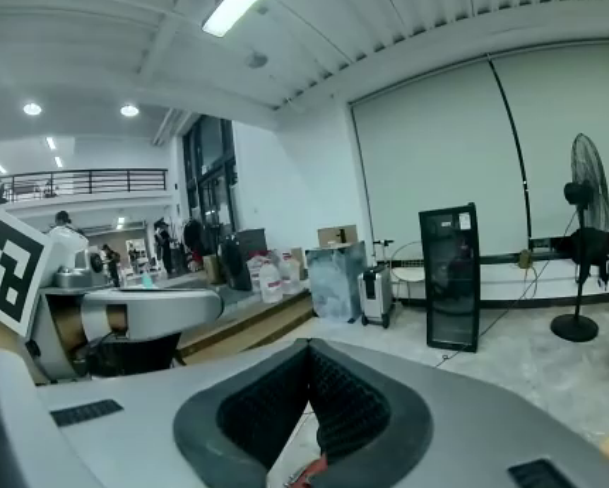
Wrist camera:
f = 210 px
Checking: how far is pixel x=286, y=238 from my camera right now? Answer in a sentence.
From where the picture was taken, pixel x=286, y=238 is about 342 cm away.
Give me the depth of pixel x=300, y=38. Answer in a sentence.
Measured from the camera, pixel x=300, y=38 is 164 cm away.
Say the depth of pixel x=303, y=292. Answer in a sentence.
Seen from the camera, pixel x=303, y=292 lies at a depth of 293 cm.
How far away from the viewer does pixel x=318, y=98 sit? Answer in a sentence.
Seen from the camera, pixel x=318, y=98 lies at a depth of 250 cm.
